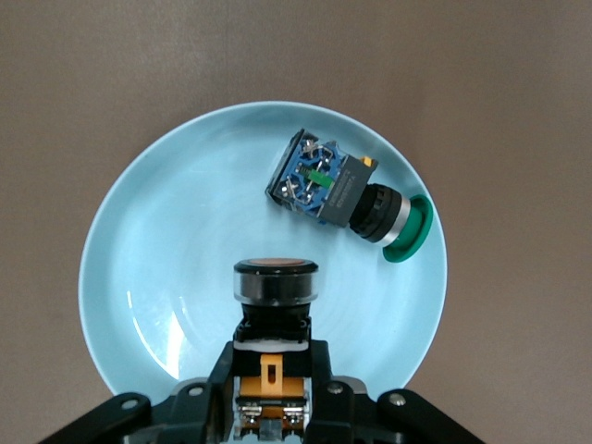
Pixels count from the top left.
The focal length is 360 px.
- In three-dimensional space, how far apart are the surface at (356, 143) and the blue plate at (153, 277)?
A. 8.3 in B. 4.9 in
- B
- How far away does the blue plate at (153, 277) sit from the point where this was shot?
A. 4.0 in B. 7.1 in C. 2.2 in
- B
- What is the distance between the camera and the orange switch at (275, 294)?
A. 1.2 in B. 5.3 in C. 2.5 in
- B
